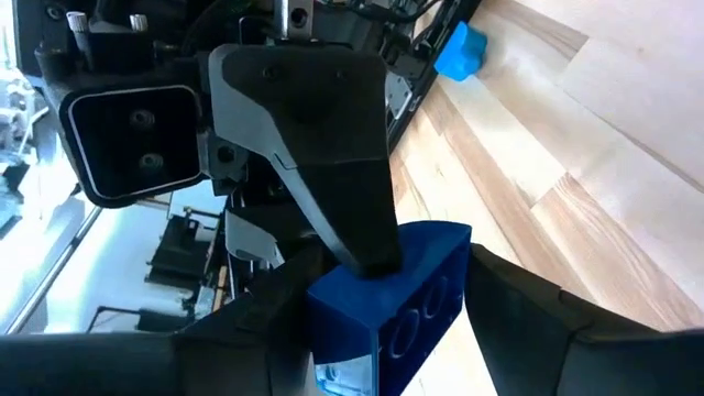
Query: I'd like the distance from the camera to the spot at pixel (141, 303).
A) 2558 mm
B) 7656 mm
C) 5313 mm
D) 3687 mm
Result: D
Query: Is the spot at pixel (418, 255) less than 52 mm out from the lens?
A) No
B) Yes
Result: A
Query: In this image, which is closer: the spot at pixel (8, 245) or the spot at pixel (415, 321)?
A) the spot at pixel (8, 245)
B) the spot at pixel (415, 321)
Result: B
Query: I'd like the distance from the camera to the spot at pixel (521, 252).
A) 315 mm
B) 152 mm
Result: A
Query: Say whether the spot at pixel (87, 251) sits closer to the lens than the spot at pixel (343, 61) does.
A) Yes
B) No
Result: B
Query: Find the real distance, not the image one, between the spot at pixel (8, 245) and the spot at pixel (141, 303).
A) 1301 mm
B) 2441 mm
C) 4583 mm
D) 693 mm
Result: A
